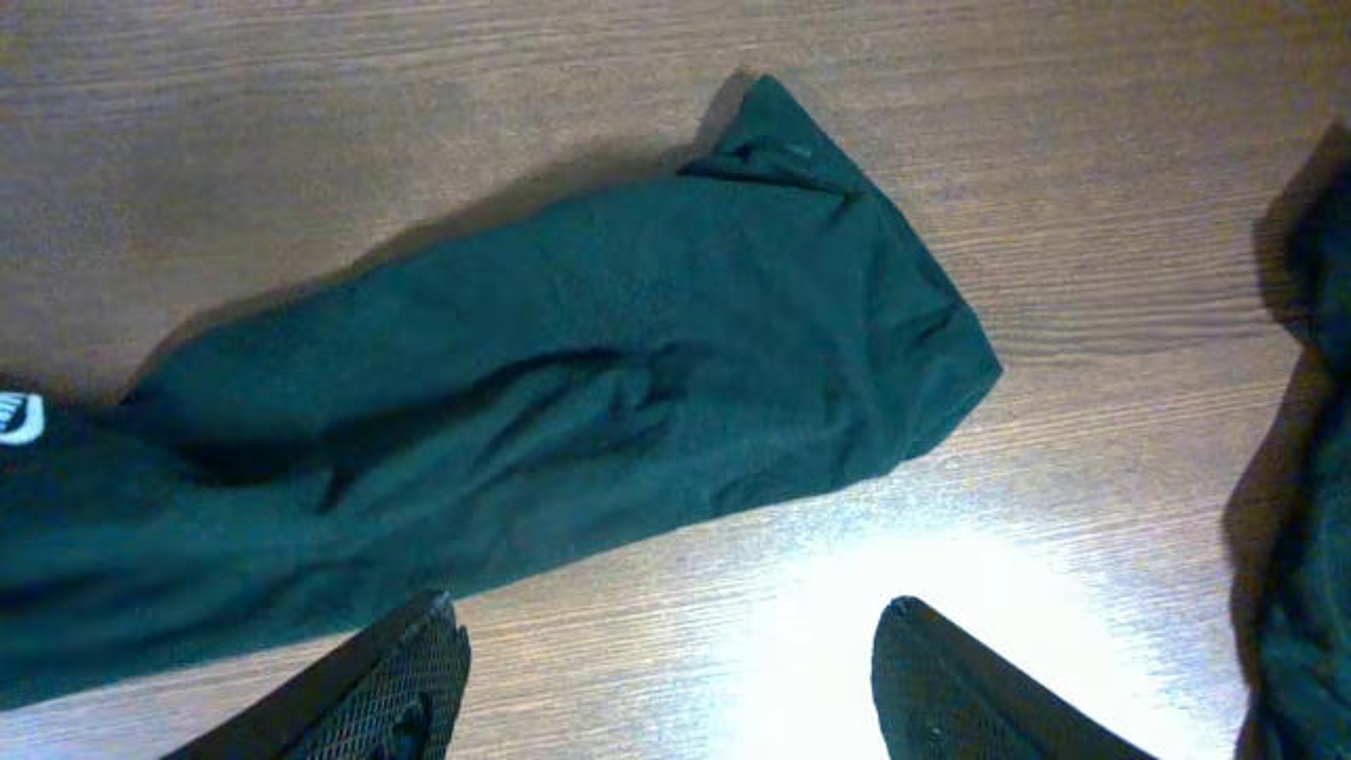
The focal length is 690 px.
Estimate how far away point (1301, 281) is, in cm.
33.1
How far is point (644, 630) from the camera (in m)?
0.29
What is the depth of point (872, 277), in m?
0.28
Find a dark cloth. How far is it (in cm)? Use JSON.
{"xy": [640, 366], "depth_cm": 28.3}
